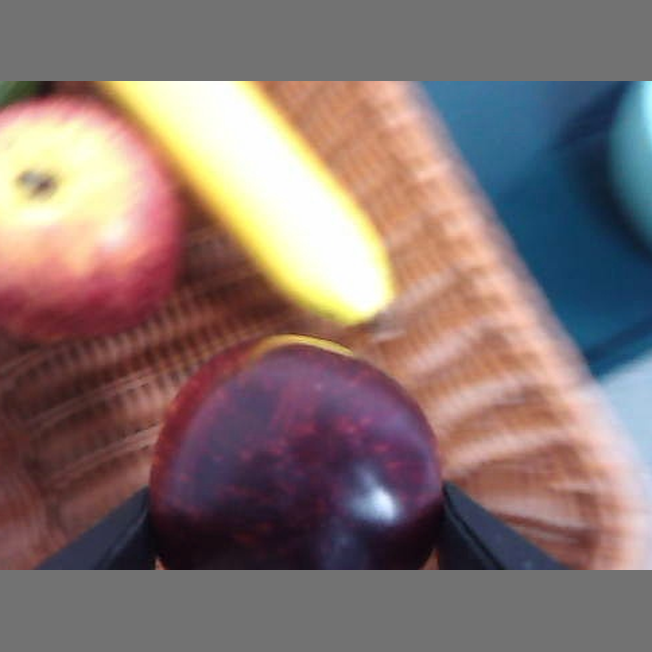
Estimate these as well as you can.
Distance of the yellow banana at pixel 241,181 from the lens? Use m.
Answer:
about 0.200 m
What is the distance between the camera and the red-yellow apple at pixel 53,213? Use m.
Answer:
about 0.160 m
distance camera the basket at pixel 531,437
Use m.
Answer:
about 0.192 m
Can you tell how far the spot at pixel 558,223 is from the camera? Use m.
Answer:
about 0.272 m
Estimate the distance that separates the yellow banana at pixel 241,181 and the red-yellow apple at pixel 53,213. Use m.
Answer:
about 0.062 m
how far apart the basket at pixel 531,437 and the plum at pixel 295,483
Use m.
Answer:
about 0.118 m
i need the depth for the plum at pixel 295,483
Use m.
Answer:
about 0.096 m
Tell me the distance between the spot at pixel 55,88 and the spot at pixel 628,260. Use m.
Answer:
about 0.237 m
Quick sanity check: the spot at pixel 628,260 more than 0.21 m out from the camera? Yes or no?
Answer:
yes
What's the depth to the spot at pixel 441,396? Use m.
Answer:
about 0.215 m
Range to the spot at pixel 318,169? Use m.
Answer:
about 0.217 m
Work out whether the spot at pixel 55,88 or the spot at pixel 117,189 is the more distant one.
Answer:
the spot at pixel 55,88
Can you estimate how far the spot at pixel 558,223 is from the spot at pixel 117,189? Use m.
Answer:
about 0.188 m
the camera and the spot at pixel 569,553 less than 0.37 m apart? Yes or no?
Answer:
yes
